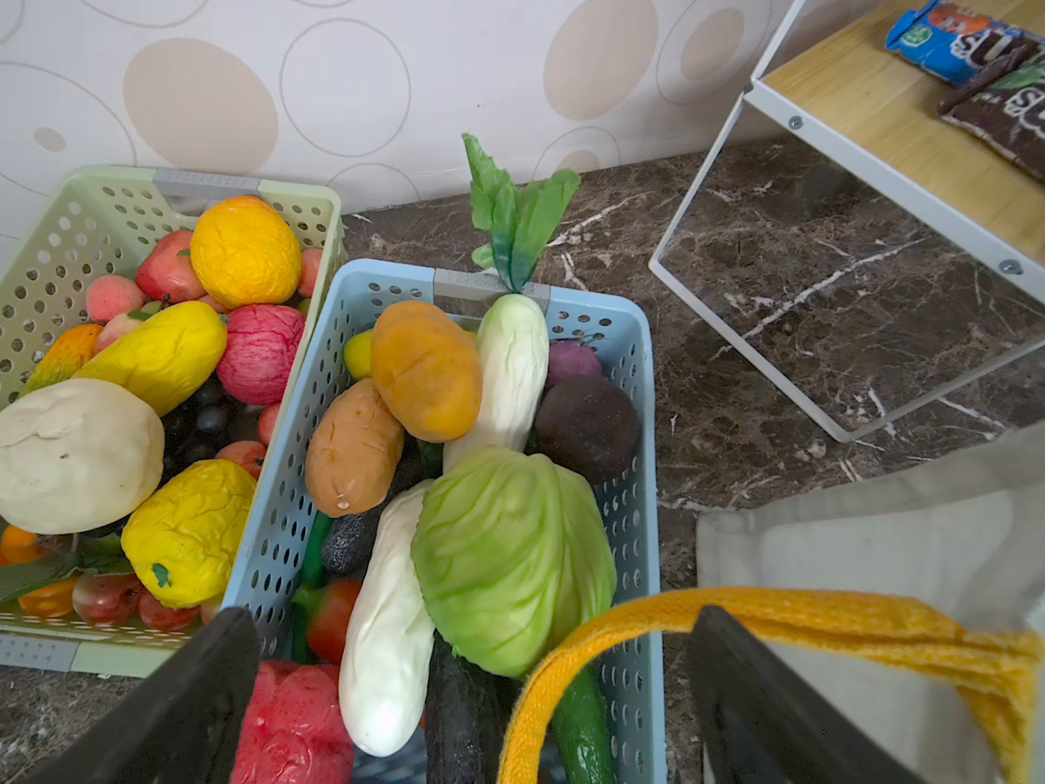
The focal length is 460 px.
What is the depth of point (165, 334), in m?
0.268
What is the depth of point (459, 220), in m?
0.447
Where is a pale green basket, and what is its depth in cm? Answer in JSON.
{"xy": [99, 211], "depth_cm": 36.5}
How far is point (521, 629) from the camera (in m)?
0.180
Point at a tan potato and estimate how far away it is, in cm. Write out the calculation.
Pixel: (354, 455)
Edge pixels: (314, 433), (397, 465)
Size in the image = √((397 - 314)² + (465 - 433)²) = 89 px
Real size ≈ 5.0 cm
Depth = focal length × real size / size in the image = 460 × 5.0 / 89 = 25.8 cm
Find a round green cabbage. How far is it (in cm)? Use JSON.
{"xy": [513, 560], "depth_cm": 18.3}
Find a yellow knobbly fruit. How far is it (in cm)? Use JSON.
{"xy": [245, 253], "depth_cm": 30.6}
